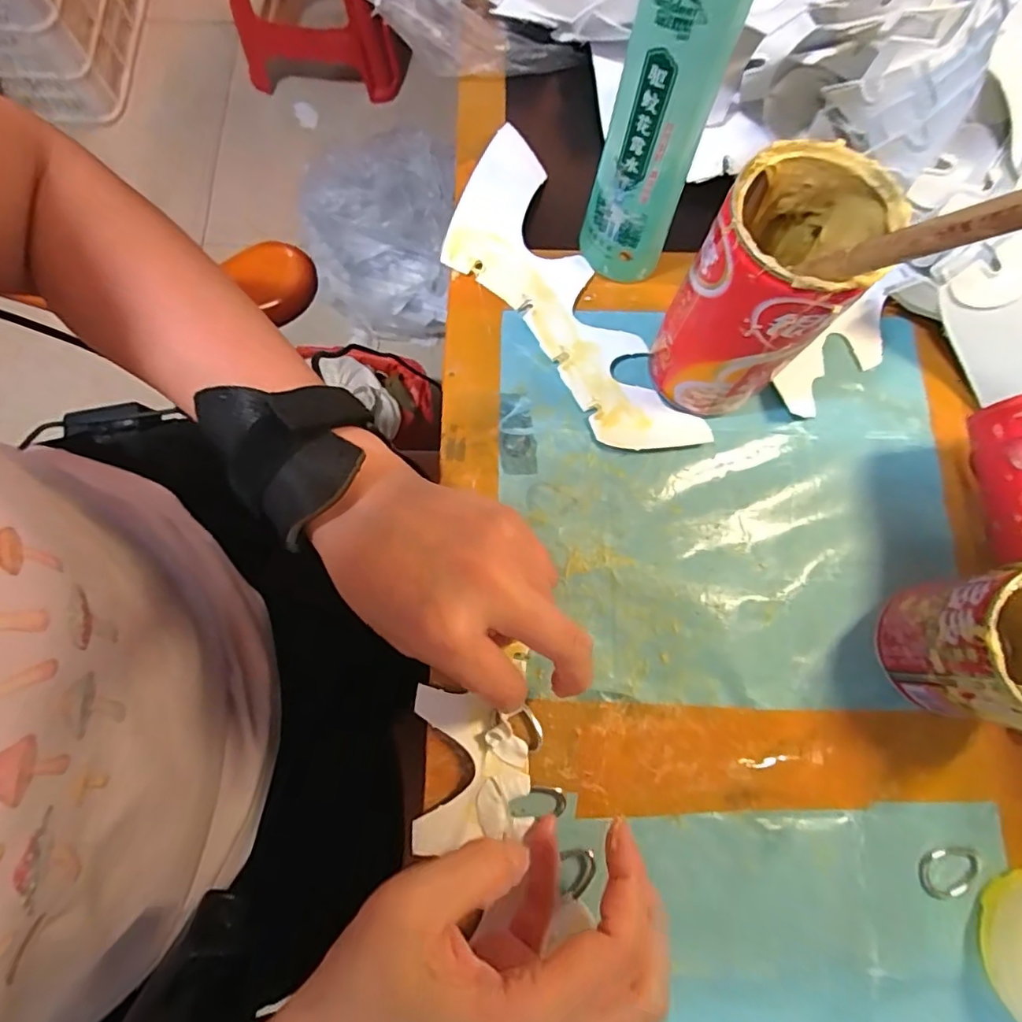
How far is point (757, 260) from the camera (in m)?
0.23
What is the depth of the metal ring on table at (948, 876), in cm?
25.9
